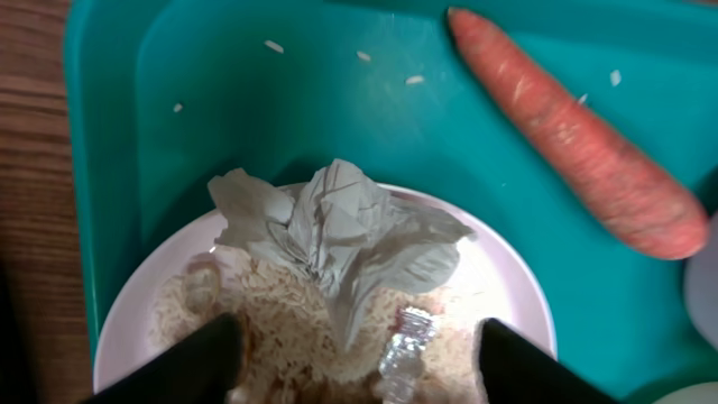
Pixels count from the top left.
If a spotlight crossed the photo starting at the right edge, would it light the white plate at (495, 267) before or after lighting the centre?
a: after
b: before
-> b
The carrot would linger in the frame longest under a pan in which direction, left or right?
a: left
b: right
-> b
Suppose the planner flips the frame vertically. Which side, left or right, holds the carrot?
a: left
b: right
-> b
